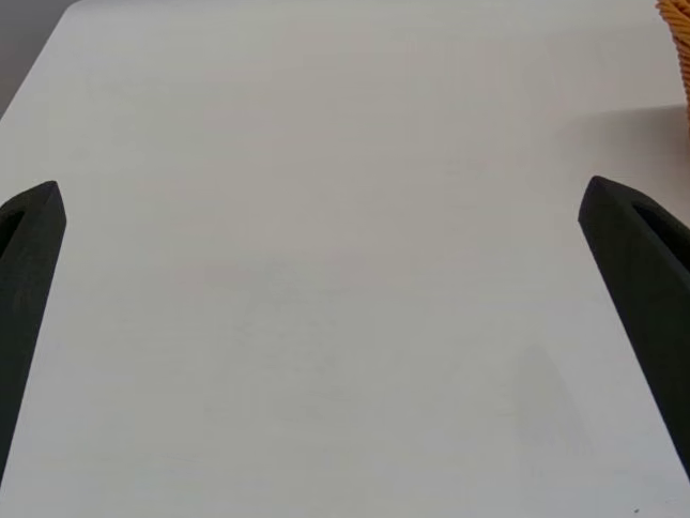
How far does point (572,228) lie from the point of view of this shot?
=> 416 mm
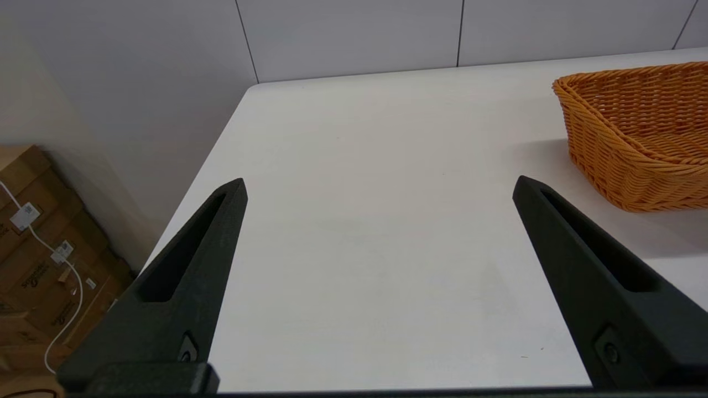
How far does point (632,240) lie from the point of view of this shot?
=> 348 mm
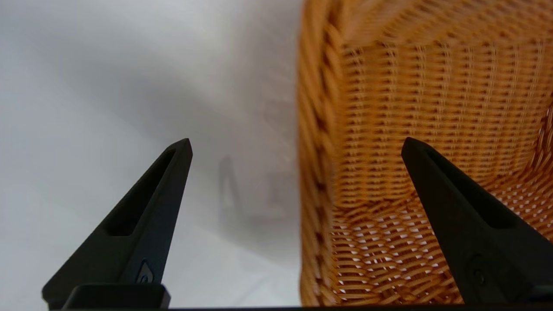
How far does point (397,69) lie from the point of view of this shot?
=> 197 mm
